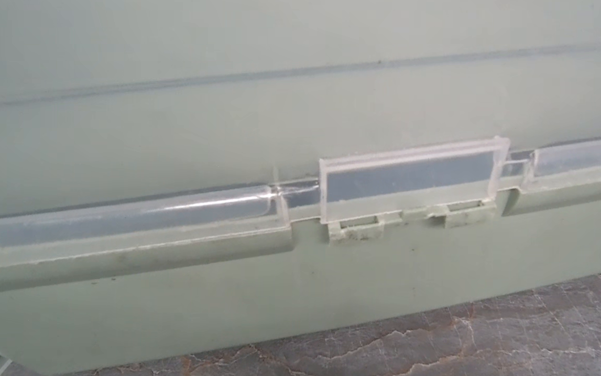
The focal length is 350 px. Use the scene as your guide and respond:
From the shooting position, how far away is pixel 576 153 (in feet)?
0.417

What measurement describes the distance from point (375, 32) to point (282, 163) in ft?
0.188

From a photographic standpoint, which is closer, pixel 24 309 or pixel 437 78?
pixel 437 78

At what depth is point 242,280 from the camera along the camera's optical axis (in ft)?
0.511

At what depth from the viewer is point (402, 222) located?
13.1 cm

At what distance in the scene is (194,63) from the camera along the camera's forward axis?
0.397ft

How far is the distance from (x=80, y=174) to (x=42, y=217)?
23 mm

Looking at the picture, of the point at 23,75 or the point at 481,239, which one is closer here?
the point at 23,75

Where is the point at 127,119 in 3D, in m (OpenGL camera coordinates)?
(-0.057, 0.021, -0.130)

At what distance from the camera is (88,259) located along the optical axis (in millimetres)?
130

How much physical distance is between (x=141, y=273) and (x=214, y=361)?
0.306 feet

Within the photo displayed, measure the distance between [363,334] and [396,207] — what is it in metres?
0.111

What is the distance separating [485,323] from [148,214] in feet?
0.639

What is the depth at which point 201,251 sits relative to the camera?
0.436 feet

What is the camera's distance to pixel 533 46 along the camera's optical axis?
0.409ft

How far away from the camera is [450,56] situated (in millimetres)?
125

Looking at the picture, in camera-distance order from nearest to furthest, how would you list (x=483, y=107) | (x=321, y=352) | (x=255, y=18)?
(x=255, y=18)
(x=483, y=107)
(x=321, y=352)

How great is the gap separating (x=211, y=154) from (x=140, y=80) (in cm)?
3.2

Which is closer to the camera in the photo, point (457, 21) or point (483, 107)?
point (457, 21)

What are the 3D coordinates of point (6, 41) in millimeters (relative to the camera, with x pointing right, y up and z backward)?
(-81, 38, -114)

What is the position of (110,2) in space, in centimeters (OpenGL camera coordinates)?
(-5.2, 4.8, -11.1)

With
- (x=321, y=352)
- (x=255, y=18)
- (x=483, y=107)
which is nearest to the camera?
(x=255, y=18)

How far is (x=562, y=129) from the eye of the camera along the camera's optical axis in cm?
14.7
